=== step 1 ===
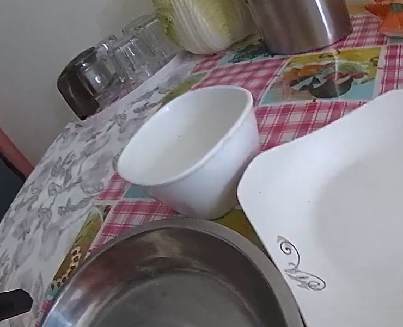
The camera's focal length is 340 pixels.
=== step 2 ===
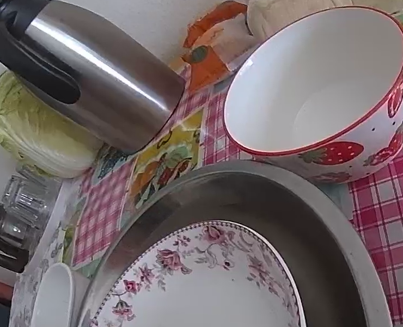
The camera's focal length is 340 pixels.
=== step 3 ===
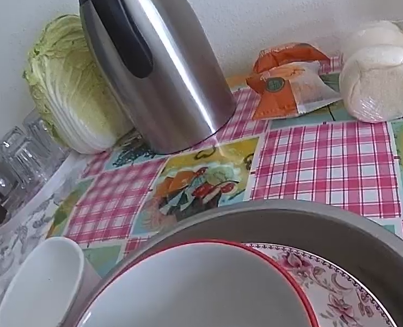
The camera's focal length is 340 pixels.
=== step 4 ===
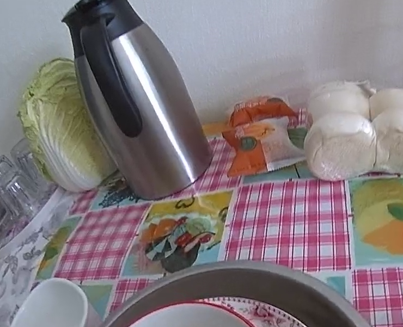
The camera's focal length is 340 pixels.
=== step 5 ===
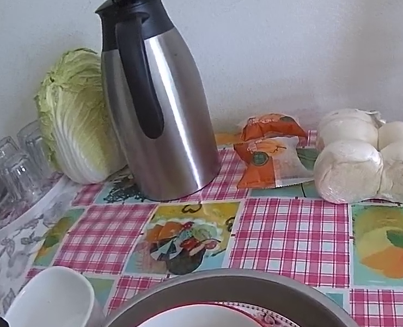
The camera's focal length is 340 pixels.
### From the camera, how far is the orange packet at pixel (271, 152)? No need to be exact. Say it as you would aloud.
Four hundred five millimetres

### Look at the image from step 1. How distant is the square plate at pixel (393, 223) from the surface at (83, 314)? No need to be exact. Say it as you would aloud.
Two hundred thirty-eight millimetres

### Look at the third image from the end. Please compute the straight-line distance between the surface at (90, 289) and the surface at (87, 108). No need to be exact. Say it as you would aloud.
Two hundred eighty-two millimetres

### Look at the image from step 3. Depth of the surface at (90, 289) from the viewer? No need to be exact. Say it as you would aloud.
Two hundred twenty-two millimetres

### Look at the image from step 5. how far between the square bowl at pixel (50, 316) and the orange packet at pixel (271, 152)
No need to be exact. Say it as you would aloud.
Three hundred nineteen millimetres

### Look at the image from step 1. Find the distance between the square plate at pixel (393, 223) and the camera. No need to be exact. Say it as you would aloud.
One hundred seventy-seven millimetres

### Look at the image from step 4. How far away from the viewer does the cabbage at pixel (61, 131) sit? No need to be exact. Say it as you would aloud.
Four hundred forty-eight millimetres

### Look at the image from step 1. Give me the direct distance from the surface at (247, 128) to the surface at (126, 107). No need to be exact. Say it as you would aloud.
Three hundred seventy-five millimetres

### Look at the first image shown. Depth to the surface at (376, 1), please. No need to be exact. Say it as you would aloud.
Three hundred eighty millimetres

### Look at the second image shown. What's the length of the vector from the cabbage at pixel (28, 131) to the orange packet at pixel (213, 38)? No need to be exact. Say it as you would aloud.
Two hundred eighty-two millimetres

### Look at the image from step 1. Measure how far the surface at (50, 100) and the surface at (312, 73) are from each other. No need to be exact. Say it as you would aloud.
One thousand eight millimetres

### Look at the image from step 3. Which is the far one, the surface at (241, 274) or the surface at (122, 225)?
The surface at (122, 225)

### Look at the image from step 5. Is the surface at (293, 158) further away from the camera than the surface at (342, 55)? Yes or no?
No

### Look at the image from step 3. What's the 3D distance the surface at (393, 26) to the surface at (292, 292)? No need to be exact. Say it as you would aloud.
Three hundred twenty millimetres

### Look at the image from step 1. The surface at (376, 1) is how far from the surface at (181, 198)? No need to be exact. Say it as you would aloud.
Three hundred seventy-eight millimetres

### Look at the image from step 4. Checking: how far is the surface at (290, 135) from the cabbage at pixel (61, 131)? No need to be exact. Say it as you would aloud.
Three hundred thirteen millimetres

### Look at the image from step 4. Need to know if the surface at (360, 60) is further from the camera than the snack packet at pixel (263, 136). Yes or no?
Yes

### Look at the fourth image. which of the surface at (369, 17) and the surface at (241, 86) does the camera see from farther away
The surface at (241, 86)

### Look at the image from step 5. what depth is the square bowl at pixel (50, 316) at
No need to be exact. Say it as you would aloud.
Three hundred fifteen millimetres

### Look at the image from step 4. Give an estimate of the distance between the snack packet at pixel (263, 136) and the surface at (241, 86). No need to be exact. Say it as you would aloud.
One hundred eighty-eight millimetres

